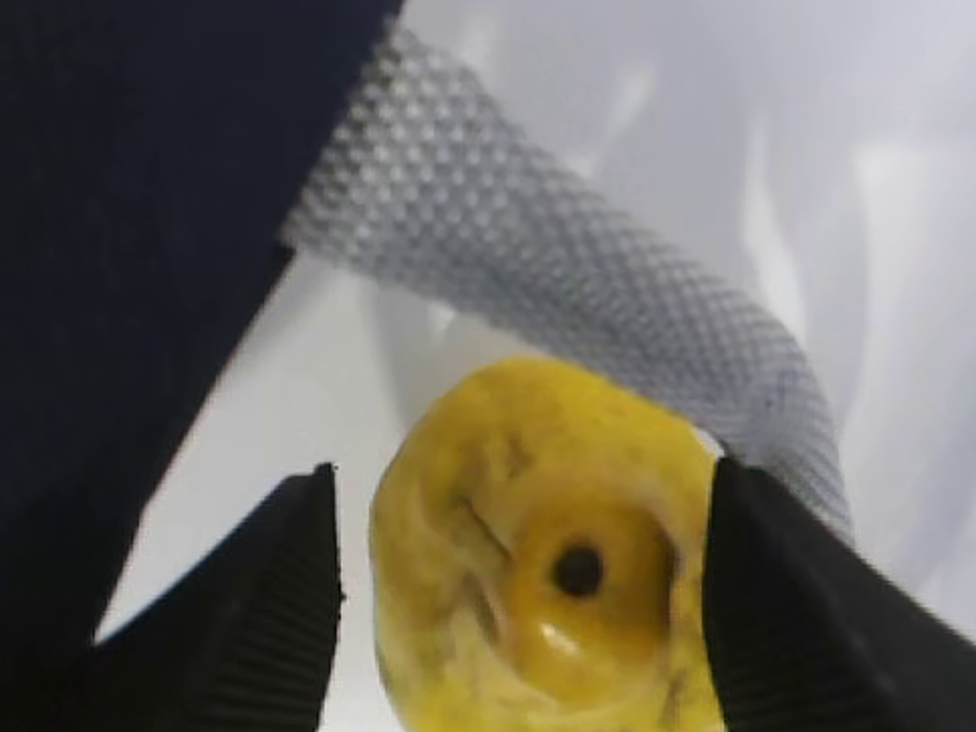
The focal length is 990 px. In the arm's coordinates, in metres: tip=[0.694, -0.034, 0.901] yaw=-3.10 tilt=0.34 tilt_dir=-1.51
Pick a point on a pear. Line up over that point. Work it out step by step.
Pear: at (547, 614)
Where the gripper would land: (517, 530)
Error right in the picture: about 0.004 m
Error up in the picture: about -0.009 m
Picture right, in the arm's axes = (cos(yaw), sin(yaw)) = (cos(-3.10), sin(-3.10)) = (-0.999, -0.042)
Picture up, in the arm's axes = (-sin(yaw), cos(yaw)) = (0.042, -0.999)
Move = error right * picture right + error up * picture up = 0.004 * (-0.999, -0.042) + (-0.009) * (0.042, -0.999) = (-0.004, 0.009) m
Goal = tip + move = (0.694, -0.034) + (-0.004, 0.009) = (0.690, -0.025) m
Distance to move = sqrt((-0.004)^2 + 0.009^2) = 0.010 m
Already lined up (within 0.02 m)? 0.010 < 0.02, so yes
